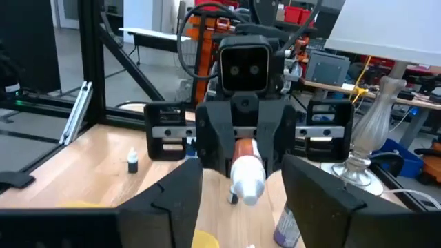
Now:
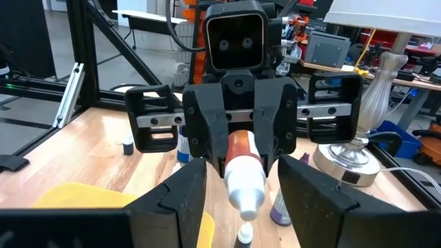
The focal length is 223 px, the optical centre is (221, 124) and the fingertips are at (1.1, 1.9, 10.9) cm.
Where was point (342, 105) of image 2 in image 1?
[336, 128]
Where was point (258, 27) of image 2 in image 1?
[264, 58]
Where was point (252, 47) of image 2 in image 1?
[258, 73]
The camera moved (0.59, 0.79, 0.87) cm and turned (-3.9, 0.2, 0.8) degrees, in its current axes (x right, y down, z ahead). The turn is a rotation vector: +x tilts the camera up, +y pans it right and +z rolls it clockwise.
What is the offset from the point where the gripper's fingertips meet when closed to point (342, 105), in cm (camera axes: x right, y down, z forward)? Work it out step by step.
Same point in image 1: (336, 128)
Lens distortion: small
With the camera's turn undone = (336, 128) rotated by (3.9, -0.2, -0.8) degrees = (335, 111)
Disparity in x = 335 - 342 = -7 px, too small to triangulate
Depth ≈ 17.7 cm
Right of the camera = (x - centre x) · depth / focal length = (342 - 221) · 17.7 / 223 = 9.6 cm
Down from the camera = (y - centre y) · depth / focal length = (105 - 124) · 17.7 / 223 = -1.5 cm
From the fingertips = (right, down, depth) - fingertips = (9.6, -1.5, 17.7) - (1.1, 1.9, 10.9) = (8.5, -3.4, 6.8) cm
Between the fingers? no
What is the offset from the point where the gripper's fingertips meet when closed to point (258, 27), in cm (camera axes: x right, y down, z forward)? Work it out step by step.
Same point in image 1: (264, 58)
Lens distortion: small
With the camera's turn undone = (264, 58) rotated by (3.9, -0.2, -0.8) degrees = (263, 41)
Disparity in y = 41 - 27 = 14 px
Pixels from centre = 41 - 124 = -83 px
Depth = (focal length · move down - pixels from centre · move ahead) / disparity = (223 · 0.79 - (-83) · 0.87) / 14 = (176.17 - (-72.21)) / 14 = 248.38 / 14 = 17.7 cm
Right of the camera = (x - centre x) · depth / focal length = (258 - 221) · 17.7 / 223 = 2.9 cm
Down from the camera = (y - centre y) · depth / focal length = (27 - 124) · 17.7 / 223 = -7.7 cm
From the fingertips = (right, down, depth) - fingertips = (2.9, -7.7, 17.7) - (1.1, 1.9, 10.9) = (1.8, -9.6, 6.8) cm
Between the fingers? no
